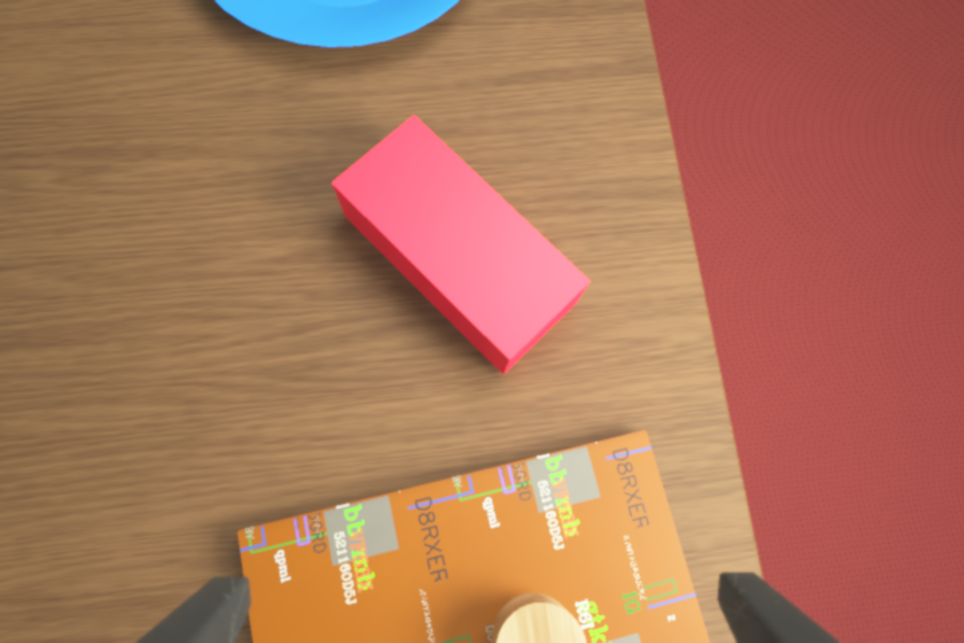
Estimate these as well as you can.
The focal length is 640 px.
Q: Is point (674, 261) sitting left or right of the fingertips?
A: Right
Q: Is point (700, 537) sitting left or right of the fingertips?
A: Right
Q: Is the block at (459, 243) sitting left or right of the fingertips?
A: Left
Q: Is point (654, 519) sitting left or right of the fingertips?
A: Right
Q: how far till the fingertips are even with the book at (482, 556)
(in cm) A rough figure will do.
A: 17 centimeters
